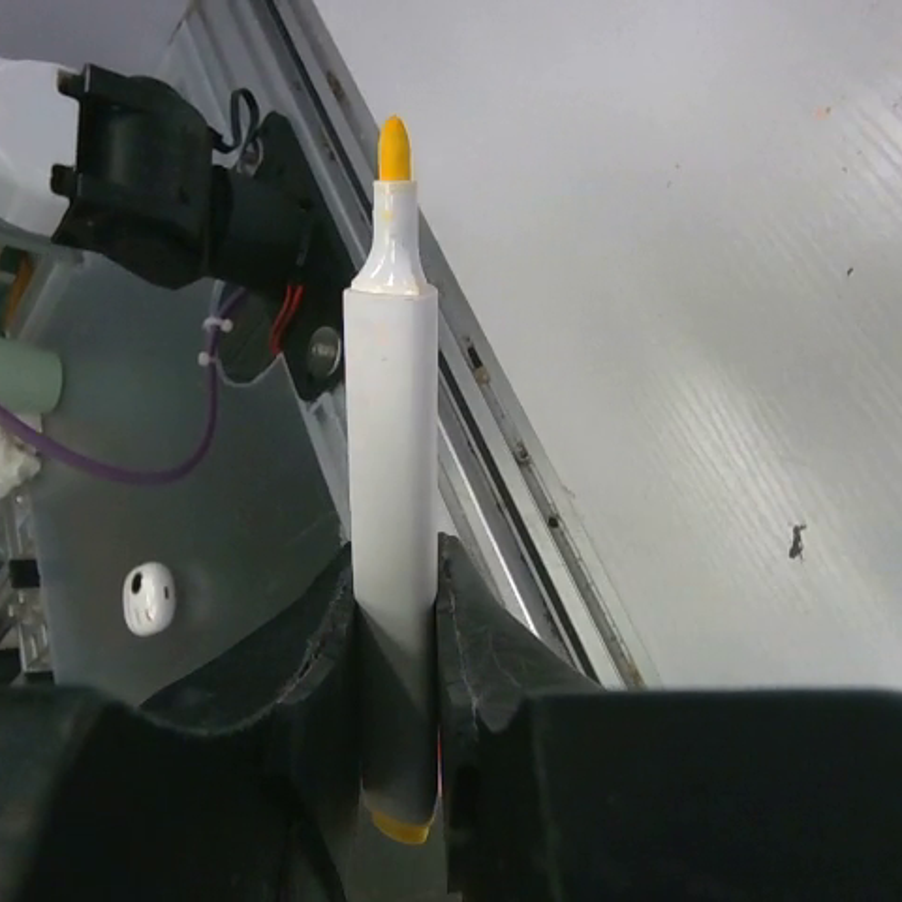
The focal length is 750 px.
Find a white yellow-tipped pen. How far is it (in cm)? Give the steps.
Pixel: (391, 305)
Edge pixels: (350, 480), (436, 480)
Apparent size = 436 - 350 = 86 px
Physical size ≈ 1.2 cm
Distance = focal length · physical size / apparent size = 750 · 1.2 / 86 = 10.5 cm
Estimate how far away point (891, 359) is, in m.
0.230
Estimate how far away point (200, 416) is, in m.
0.521
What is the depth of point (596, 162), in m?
0.312
